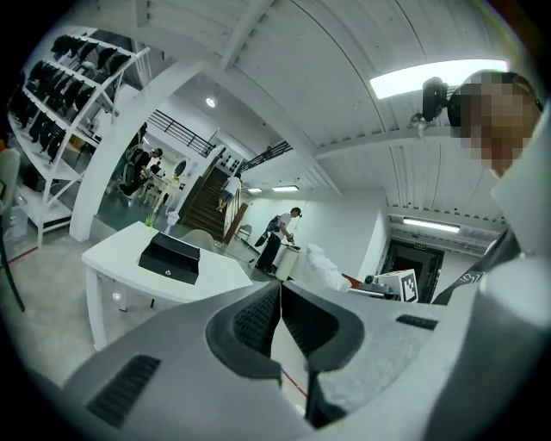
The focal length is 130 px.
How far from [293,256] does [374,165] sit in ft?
7.598

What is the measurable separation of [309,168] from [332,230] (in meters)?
1.448

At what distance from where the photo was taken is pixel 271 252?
9.877 ft

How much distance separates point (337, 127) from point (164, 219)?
3.664 m

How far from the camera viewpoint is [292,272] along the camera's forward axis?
2.732m

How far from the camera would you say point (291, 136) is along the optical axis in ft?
6.064

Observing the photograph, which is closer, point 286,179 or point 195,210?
point 195,210

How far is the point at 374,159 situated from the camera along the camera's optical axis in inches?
65.90

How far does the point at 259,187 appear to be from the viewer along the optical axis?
488.9 cm

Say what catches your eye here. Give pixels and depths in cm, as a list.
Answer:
- box (171,258): 48.1 cm

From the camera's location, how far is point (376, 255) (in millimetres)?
2391

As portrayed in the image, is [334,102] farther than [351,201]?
No

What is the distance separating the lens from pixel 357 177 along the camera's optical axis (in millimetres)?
2287

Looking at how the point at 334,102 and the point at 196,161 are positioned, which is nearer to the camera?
the point at 334,102

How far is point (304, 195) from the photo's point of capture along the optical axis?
142.42 inches

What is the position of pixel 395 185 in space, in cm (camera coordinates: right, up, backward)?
(217.7, 59.9, -185.5)

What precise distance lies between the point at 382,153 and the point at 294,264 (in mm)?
2629

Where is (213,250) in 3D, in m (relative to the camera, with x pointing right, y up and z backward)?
(-0.676, -0.345, -1.306)
